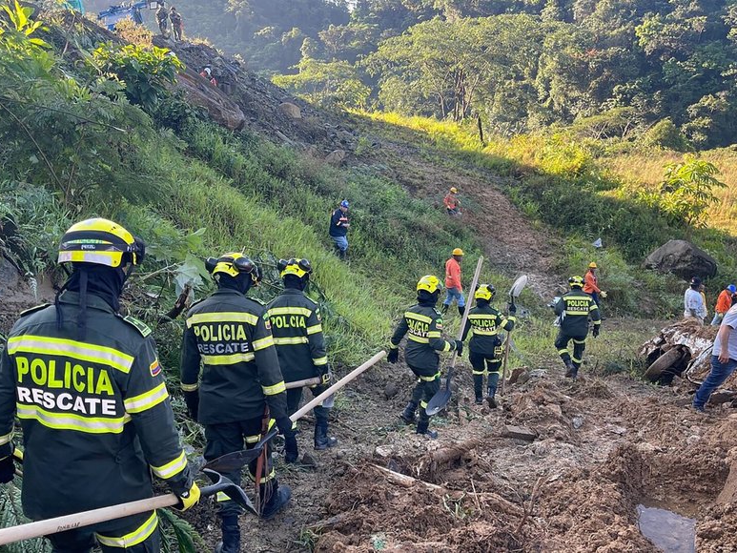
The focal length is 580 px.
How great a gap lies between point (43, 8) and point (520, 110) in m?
29.4

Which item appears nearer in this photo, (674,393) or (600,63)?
(674,393)

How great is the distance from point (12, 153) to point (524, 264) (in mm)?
13253

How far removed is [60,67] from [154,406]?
29.2 feet

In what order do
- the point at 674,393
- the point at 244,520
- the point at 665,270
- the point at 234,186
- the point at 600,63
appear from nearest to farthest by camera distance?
the point at 244,520, the point at 674,393, the point at 234,186, the point at 665,270, the point at 600,63

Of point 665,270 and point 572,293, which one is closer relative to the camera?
point 572,293

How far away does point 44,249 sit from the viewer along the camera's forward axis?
5.29 m

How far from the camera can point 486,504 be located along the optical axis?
4.45 metres

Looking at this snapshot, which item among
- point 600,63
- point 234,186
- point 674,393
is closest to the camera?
point 674,393

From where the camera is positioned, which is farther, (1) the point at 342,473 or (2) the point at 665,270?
(2) the point at 665,270

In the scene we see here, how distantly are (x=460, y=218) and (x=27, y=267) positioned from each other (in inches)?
546

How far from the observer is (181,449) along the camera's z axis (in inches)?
106

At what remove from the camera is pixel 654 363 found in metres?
9.47

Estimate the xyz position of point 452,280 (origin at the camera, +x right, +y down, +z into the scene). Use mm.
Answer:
(1618, 83, 11348)

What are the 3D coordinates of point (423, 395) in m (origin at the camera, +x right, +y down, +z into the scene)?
(0.60, 1.29, 6.36)

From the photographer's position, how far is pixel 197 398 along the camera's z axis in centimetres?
436

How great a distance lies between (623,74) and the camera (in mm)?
33738

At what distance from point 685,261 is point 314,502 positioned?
15.1 meters

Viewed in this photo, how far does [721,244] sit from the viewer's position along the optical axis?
61.1ft

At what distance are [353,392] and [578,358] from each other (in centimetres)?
395

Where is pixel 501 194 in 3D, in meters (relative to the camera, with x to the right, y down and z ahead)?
(4.59, -2.81, 20.28)

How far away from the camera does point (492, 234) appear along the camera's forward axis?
1770 cm

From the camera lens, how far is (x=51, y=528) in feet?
7.83
